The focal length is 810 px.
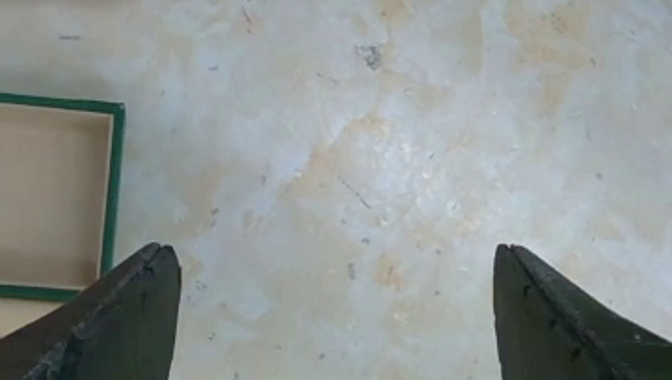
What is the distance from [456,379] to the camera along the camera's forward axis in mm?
325

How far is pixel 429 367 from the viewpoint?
32.2 centimetres

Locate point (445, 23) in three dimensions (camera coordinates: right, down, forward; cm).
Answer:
(4.6, -7.1, 33.9)

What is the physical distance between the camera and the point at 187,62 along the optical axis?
31.1cm

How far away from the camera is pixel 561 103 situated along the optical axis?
34.8 cm

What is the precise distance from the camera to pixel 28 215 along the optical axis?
0.291 m

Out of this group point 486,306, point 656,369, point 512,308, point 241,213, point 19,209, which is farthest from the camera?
point 486,306

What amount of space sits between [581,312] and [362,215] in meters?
0.215

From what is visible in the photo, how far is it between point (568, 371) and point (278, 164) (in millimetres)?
222

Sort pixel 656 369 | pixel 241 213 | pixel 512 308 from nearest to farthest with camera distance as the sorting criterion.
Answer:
pixel 656 369 → pixel 512 308 → pixel 241 213

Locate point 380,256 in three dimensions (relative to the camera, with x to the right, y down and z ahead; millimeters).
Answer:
(18, 26, 322)

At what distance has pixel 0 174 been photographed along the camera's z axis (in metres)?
0.290

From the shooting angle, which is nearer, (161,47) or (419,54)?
(161,47)

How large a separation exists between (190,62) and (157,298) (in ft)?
0.632

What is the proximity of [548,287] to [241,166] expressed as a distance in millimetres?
206

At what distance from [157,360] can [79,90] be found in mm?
191

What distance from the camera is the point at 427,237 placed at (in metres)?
0.328

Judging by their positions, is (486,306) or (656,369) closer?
(656,369)

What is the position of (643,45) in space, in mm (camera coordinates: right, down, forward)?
(139, -65, 361)

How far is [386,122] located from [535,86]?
0.070 metres

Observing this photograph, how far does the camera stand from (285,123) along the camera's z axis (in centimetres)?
31.8

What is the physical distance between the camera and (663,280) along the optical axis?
1.154ft

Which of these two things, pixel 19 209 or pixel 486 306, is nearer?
pixel 19 209
